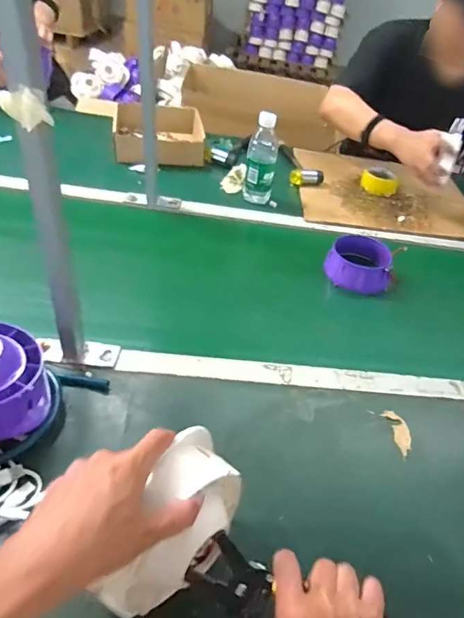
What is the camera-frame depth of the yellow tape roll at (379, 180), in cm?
116.4
